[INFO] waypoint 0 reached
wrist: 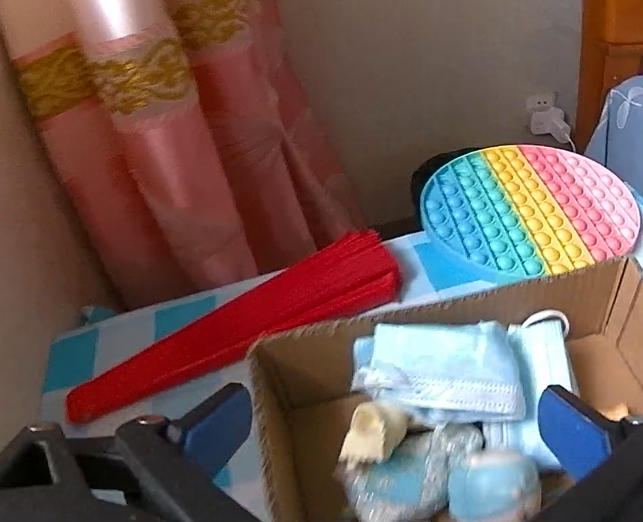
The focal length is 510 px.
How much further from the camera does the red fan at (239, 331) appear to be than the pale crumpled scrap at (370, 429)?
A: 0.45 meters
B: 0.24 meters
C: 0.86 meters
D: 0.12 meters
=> D
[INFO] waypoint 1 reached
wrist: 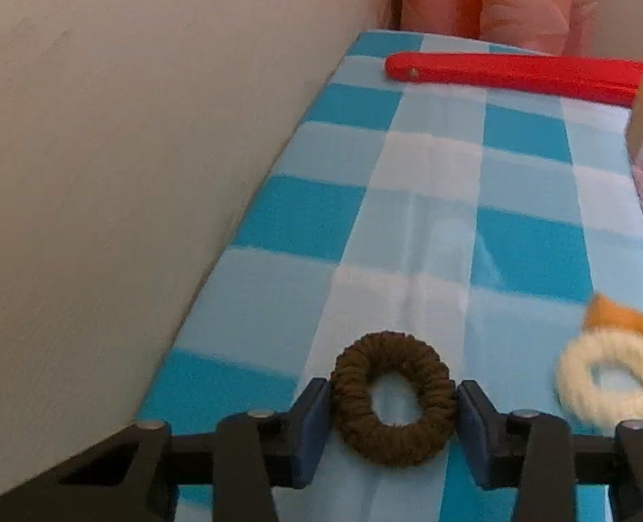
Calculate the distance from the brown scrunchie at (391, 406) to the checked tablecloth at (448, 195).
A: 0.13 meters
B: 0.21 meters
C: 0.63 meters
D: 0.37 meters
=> A
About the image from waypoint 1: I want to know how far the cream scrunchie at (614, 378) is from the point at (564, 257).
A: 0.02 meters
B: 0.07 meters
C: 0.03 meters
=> B
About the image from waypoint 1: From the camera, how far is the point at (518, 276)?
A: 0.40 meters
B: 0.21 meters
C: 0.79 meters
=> B
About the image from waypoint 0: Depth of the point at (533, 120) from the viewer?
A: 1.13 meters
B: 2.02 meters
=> A
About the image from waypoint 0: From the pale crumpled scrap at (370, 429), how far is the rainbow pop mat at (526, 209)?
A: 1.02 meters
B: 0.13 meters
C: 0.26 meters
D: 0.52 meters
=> C
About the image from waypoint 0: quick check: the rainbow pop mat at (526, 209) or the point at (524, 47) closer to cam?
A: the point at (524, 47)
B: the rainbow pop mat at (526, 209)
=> B
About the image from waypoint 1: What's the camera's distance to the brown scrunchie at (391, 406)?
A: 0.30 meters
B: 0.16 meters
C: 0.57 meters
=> B
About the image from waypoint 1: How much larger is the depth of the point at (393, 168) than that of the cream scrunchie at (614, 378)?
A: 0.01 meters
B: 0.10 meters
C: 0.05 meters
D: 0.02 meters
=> B
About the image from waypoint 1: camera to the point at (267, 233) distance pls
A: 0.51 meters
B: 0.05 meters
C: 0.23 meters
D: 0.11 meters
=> C
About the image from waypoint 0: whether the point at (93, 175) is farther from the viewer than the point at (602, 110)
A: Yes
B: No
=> B
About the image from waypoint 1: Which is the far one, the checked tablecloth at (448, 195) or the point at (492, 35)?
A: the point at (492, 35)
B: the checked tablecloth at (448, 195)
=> A
